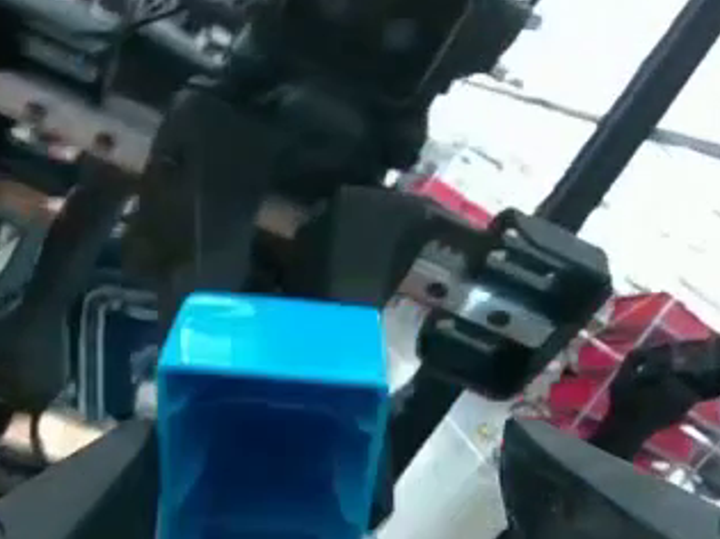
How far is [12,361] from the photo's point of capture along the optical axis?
1.821 feet

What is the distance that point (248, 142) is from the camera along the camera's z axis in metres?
0.18

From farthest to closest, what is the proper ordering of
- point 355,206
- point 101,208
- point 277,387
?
point 101,208 → point 355,206 → point 277,387

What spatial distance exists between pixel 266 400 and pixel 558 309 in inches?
5.42

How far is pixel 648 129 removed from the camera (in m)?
0.69

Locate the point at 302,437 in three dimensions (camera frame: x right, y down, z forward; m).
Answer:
(-0.008, 0.023, 0.100)

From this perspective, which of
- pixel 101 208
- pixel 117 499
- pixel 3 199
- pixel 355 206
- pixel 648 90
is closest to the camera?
pixel 117 499

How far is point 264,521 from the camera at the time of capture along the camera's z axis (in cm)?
10.3

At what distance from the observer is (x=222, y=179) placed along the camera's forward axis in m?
0.18

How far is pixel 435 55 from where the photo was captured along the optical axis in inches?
7.40

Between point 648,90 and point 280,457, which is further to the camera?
point 648,90

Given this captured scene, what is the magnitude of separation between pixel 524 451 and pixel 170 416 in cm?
4.8

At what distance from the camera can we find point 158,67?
0.21m

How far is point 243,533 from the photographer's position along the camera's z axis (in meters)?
0.10

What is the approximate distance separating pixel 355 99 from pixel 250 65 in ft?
0.09

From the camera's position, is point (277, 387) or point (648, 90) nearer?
point (277, 387)

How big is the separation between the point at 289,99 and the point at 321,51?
1.4 cm

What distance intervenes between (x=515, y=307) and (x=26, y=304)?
46.2cm

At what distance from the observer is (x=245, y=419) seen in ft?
0.32

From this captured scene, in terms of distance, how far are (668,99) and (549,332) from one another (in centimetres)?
53.3

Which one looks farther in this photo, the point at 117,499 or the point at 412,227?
the point at 412,227

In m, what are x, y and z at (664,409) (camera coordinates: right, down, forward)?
(0.281, 0.133, 0.719)

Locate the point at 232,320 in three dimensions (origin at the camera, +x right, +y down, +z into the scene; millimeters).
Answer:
(-19, 8, 108)
